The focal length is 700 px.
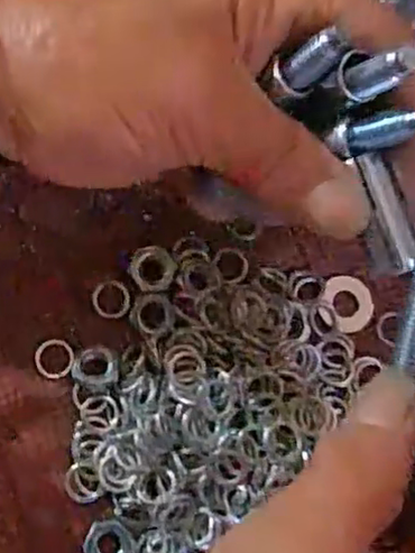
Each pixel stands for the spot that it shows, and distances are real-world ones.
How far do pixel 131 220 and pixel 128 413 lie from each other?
71 millimetres

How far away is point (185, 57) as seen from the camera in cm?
17.8

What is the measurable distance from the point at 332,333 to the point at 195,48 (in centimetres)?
12.6

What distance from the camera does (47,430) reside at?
0.801 ft

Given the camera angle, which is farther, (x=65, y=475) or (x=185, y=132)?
(x=65, y=475)

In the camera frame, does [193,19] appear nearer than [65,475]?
Yes

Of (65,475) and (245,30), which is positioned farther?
(65,475)

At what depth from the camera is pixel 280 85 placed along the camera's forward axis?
0.189 m

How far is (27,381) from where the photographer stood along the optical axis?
24.6cm

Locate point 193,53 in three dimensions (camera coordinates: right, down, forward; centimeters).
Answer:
(-0.4, -5.6, 17.9)

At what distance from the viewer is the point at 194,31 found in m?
0.179

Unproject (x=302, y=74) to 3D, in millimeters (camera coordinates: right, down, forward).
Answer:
(24, -53, 188)

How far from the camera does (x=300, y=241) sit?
266 millimetres

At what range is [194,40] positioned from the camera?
17.9 cm

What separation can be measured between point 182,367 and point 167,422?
0.065ft

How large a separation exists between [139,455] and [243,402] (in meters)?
0.041

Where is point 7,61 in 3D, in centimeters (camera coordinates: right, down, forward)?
(-5.3, -5.6, 17.9)

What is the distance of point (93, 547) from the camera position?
0.238 metres

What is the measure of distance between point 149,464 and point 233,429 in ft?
0.103

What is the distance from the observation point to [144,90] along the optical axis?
0.177 meters

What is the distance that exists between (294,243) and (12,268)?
10.6 centimetres
